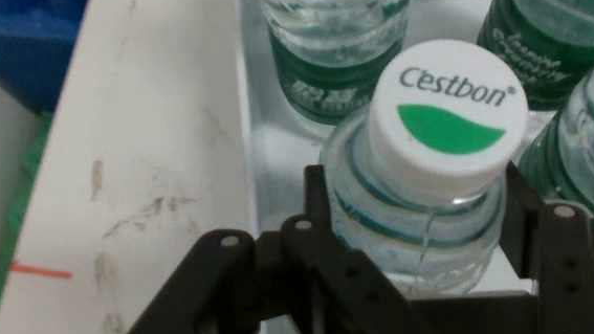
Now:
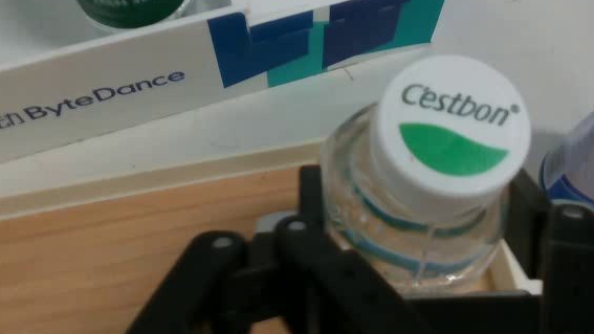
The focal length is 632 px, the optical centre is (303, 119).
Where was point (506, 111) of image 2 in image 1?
moved
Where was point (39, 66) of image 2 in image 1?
out of view
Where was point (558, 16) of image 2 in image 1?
out of view
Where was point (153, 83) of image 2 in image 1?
out of view
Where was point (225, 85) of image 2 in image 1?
out of view
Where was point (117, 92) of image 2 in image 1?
out of view
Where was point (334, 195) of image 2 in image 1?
moved
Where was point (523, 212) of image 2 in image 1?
on the gripper
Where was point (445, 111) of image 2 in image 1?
moved
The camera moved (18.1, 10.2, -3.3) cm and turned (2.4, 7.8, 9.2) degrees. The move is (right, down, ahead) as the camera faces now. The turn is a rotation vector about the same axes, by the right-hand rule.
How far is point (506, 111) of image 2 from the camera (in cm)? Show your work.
Match in image 1: it moved, so can't triangulate
Estimated depth ≈ 14.2 cm
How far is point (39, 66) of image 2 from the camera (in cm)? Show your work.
Match in image 1: out of view, so can't triangulate
Estimated depth ≈ 26.9 cm
